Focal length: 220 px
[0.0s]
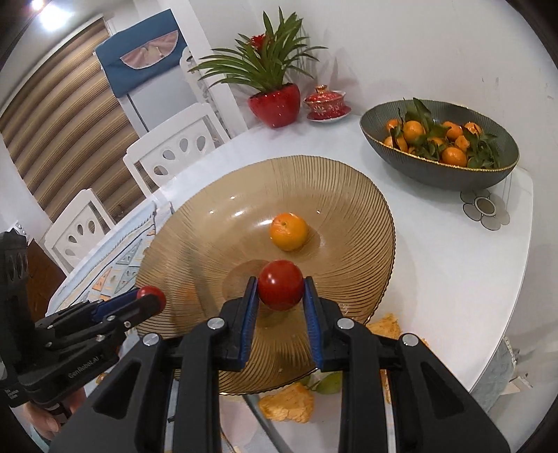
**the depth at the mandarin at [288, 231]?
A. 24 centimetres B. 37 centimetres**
A.

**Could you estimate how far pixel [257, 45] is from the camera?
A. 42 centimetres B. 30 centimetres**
A.

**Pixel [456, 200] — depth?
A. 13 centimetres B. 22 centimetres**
B.

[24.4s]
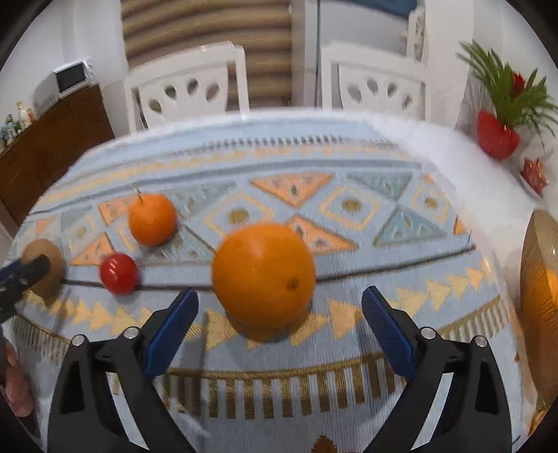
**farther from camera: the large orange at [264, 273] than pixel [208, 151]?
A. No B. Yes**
A.

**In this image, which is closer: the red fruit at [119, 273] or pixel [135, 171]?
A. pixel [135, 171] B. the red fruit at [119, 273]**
B.

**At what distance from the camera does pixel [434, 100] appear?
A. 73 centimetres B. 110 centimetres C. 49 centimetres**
C.

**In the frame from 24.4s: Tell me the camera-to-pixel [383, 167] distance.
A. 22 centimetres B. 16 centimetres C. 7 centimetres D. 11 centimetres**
A.

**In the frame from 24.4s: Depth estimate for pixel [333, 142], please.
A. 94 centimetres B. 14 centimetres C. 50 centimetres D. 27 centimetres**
D.

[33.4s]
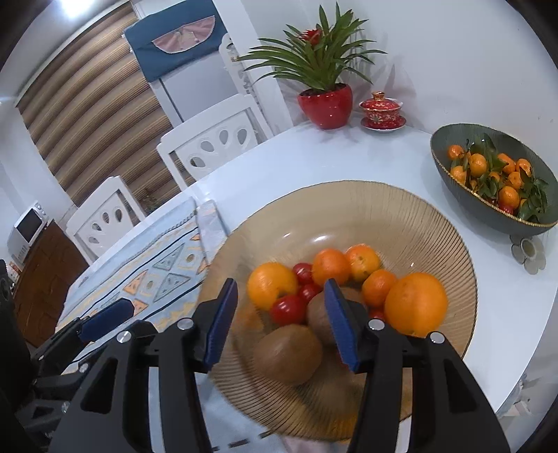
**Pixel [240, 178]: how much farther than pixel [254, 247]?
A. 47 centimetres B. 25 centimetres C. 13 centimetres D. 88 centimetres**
B.

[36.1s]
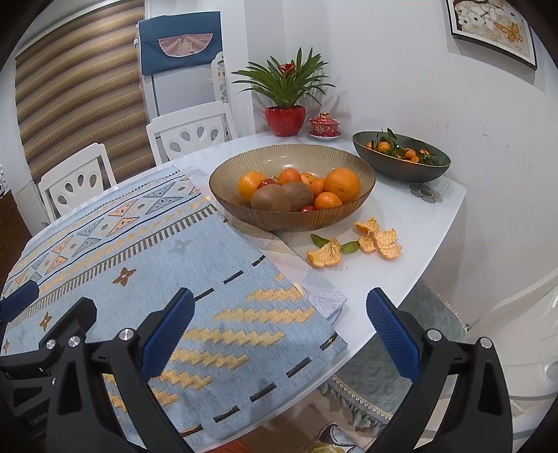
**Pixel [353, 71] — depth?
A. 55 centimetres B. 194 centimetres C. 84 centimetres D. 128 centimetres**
A.

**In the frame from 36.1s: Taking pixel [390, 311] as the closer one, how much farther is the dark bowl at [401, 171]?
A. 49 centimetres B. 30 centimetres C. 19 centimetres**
B.

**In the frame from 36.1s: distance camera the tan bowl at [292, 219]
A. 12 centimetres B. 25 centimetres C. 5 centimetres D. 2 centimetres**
B.

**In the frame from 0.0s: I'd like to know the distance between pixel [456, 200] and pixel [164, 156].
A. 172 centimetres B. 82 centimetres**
B.

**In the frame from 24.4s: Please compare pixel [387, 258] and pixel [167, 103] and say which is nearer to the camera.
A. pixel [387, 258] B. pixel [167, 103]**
A.

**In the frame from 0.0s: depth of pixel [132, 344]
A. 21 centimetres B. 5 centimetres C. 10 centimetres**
A.

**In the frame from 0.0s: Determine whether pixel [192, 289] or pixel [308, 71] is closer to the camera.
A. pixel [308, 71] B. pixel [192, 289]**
B.

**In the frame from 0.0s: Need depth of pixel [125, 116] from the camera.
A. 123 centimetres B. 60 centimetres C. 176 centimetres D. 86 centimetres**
A.

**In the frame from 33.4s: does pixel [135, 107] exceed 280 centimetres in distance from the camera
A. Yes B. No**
B.

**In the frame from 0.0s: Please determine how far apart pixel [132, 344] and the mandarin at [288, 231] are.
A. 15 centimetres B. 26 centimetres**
B.

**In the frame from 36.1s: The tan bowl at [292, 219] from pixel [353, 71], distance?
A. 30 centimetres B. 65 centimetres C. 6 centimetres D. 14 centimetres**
B.

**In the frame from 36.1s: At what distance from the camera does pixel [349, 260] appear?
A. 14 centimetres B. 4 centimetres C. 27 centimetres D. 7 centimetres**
C.

